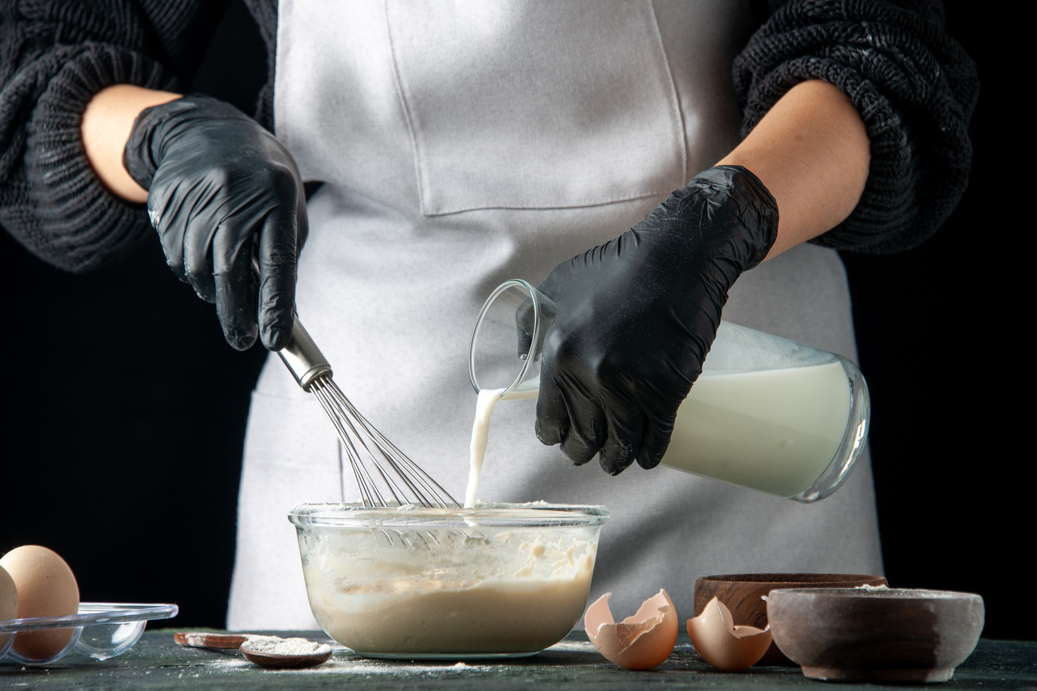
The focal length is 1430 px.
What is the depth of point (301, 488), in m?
1.060
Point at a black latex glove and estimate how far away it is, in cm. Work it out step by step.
Position in the image: (646, 318)
Edges: (563, 450), (741, 168)
Span in the image = sqrt((741 - 563)**2 + (450 - 168)**2) = 333 px
Real span ~ 18.6 cm
Depth = focal length * real span / span in the image = 1430 * 18.6 / 333 = 79.9 cm
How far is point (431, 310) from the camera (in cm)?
101.8
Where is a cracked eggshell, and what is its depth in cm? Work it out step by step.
Position in the image: (633, 632)
Edges: (587, 632), (676, 632)
Span in the image = 676 - 587 = 89 px
Real span ~ 4.5 cm
Depth = focal length * real span / span in the image = 1430 * 4.5 / 89 = 72.3 cm
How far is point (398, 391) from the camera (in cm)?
101.8
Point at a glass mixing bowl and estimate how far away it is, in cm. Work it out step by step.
Position in the image: (447, 577)
Edges: (304, 574), (590, 577)
Span in the image = sqrt((590 - 304)**2 + (577 - 574)**2) = 286 px
Real span ~ 15.0 cm
Depth = focal length * real span / span in the image = 1430 * 15.0 / 286 = 75.0 cm
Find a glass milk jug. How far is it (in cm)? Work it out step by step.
Position in the image: (727, 404)
Edges: (472, 335), (864, 441)
Span in the image = sqrt((864 - 472)**2 + (441 - 335)**2) = 406 px
Real span ~ 23.5 cm
Depth = focal length * real span / span in the image = 1430 * 23.5 / 406 = 82.8 cm
